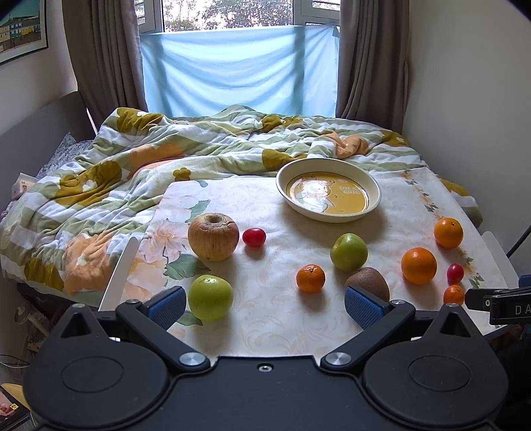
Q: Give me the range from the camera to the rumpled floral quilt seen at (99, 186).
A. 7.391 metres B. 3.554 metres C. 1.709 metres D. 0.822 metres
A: D.
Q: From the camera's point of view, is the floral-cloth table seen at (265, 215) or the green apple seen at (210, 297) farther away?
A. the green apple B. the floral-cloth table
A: B.
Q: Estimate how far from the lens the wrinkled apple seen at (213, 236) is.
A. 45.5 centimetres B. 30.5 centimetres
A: B.
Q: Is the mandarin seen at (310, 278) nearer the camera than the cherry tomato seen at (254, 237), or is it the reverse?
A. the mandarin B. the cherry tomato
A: A.
